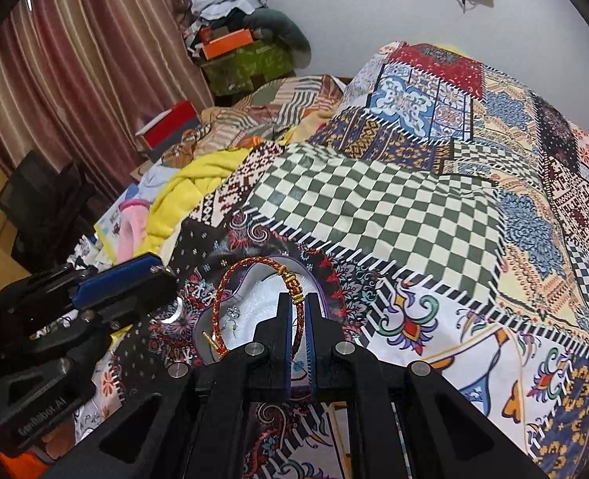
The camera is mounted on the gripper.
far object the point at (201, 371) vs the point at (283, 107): point at (283, 107)
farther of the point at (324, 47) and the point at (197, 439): point at (324, 47)
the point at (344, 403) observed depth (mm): 135
